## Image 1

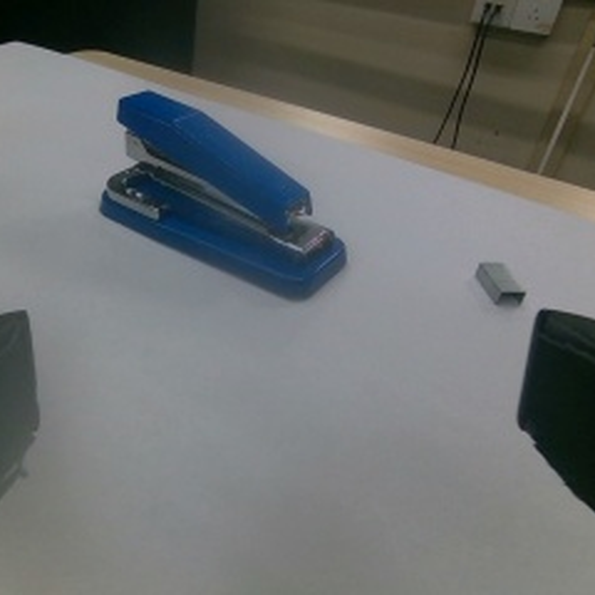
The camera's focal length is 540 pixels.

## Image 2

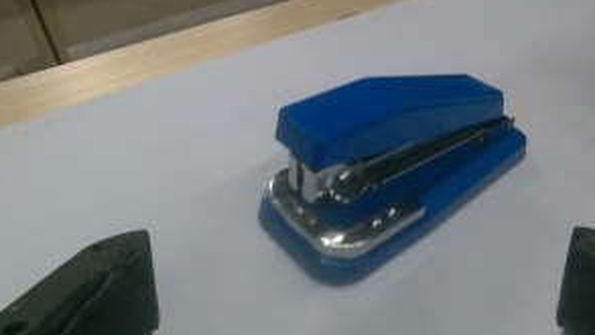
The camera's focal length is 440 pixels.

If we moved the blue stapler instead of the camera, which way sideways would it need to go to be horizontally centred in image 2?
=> left
